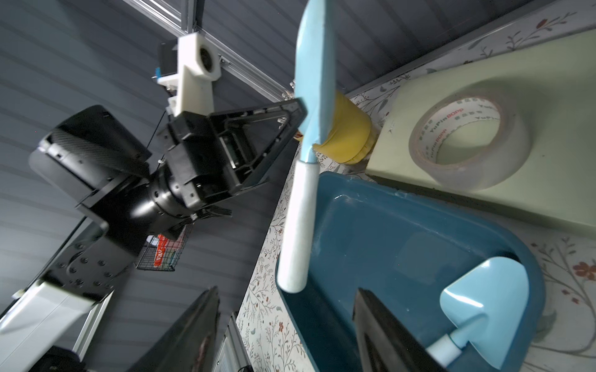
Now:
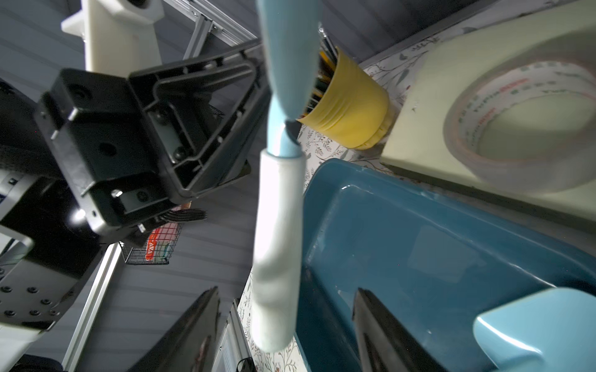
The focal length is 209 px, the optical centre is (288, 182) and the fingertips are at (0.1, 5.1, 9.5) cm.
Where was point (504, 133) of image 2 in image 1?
[454, 147]
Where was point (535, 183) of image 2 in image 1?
[473, 181]
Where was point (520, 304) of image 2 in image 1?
[471, 273]
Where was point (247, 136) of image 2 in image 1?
[277, 155]
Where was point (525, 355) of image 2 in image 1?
[476, 314]
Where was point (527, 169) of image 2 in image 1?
[463, 171]
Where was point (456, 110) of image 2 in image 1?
[417, 131]
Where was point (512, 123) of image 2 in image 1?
[459, 140]
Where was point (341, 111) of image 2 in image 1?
[333, 133]
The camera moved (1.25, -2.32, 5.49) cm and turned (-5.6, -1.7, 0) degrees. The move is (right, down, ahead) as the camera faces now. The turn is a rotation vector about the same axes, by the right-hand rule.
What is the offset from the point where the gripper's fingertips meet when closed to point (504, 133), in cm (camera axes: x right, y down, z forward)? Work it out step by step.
Same point in image 1: (454, 147)
Lens distortion: small
Without the rotation = (454, 147) rotated by (5.6, 1.7, 0) degrees = (468, 124)
Parallax in x = 468 - 504 = -36 px
Pixels from centre = 468 - 288 = 180 px
Depth = (focal length × move right - pixels from centre × move ahead) / parallax = (209 × 1.25 - 180 × 5.49) / (-36) = (261.25 - 988.2) / (-36) = -726.95 / (-36) = 20.2 cm
Right of the camera ≈ 21.0 cm
Down from the camera ≈ -4.5 cm
From the fingertips = (right, down, depth) - fingertips = (21.0, -4.5, 20.2) - (0.1, 5.1, 9.5) = (20.9, -9.6, 10.7) cm
Is that point where the fingertips would close? no
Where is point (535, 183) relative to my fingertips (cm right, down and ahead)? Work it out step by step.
Same point in image 1: (473, 181)
Lens distortion: small
Without the rotation = (473, 181) rotated by (5.6, 1.7, 0) degrees = (485, 160)
Parallax in x = 485 - 535 = -50 px
Pixels from centre = 485 - 288 = 197 px
Depth = (focal length × move right - pixels from centre × move ahead) / parallax = (209 × 1.25 - 197 × 5.49) / (-50) = (261.25 - 1081.53) / (-50) = -820.28 / (-50) = 16.4 cm
Right of the camera = (x - centre x) × depth / focal length = (535 - 288) × 16.4 / 209 = 19.4 cm
Down from the camera = (y - centre y) × depth / focal length = (183 - 182) × 16.4 / 209 = 0.1 cm
From the fingertips = (right, down, depth) - fingertips = (19.4, 0.1, 16.4) - (0.1, 5.1, 9.5) = (19.3, -5.0, 6.9) cm
Is that point where the fingertips would close? no
